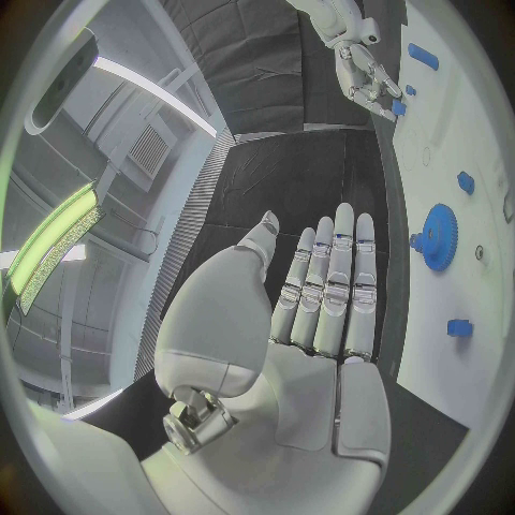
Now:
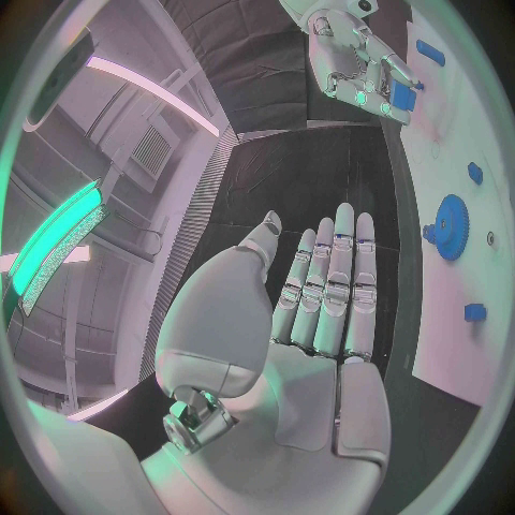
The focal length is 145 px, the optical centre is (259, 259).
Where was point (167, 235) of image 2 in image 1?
[163, 235]
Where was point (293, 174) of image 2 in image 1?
[288, 176]
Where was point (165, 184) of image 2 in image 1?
[162, 183]
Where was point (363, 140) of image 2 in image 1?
[359, 143]
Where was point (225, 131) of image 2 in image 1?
[222, 132]
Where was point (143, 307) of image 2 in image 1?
[138, 306]
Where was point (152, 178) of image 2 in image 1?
[149, 177]
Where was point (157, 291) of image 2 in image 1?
[152, 291]
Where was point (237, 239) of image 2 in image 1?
[234, 240]
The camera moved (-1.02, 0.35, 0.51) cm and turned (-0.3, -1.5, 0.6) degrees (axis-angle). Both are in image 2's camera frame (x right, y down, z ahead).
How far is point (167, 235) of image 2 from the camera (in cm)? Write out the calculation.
In image 1: (163, 235)
Lens distortion: too large to triangulate
Depth ≈ 155.5 cm
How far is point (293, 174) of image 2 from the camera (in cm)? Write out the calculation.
In image 1: (288, 176)
Lens distortion: too large to triangulate
Depth ≈ 92.2 cm
